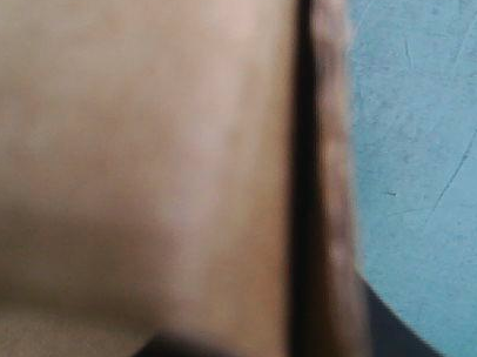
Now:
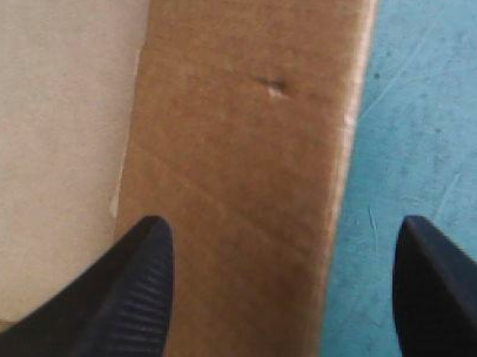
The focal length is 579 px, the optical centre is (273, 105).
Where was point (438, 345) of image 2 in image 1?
on the gripper
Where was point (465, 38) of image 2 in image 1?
out of view
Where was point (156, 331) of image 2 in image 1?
on the gripper
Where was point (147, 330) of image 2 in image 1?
on the gripper
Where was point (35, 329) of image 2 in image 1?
on the gripper
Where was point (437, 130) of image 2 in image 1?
out of view
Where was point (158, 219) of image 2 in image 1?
on the gripper
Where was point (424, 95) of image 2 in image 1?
out of view
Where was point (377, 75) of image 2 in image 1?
out of view
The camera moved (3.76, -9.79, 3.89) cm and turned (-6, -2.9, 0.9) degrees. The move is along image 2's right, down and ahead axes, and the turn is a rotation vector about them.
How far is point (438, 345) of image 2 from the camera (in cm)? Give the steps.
In image 1: it moves with the camera, so can't triangulate
Estimated depth ≈ 9.4 cm
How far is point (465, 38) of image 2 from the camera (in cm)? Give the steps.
In image 1: out of view, so can't triangulate
Estimated depth ≈ 21.7 cm
